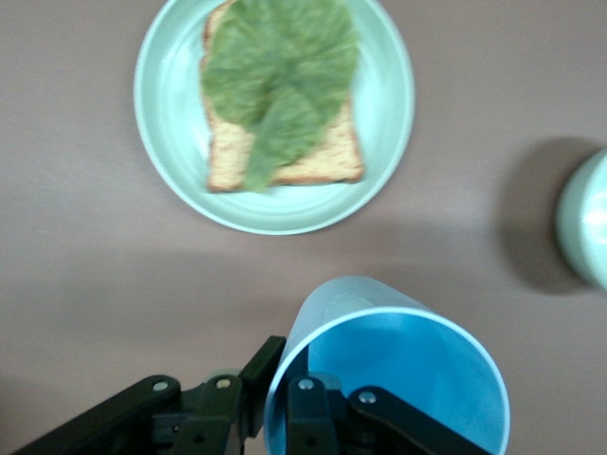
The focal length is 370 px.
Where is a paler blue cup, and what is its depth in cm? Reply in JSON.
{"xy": [367, 336], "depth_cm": 20.3}
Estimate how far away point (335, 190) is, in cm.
28.7
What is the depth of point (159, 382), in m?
0.116
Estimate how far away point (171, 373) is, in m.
0.294
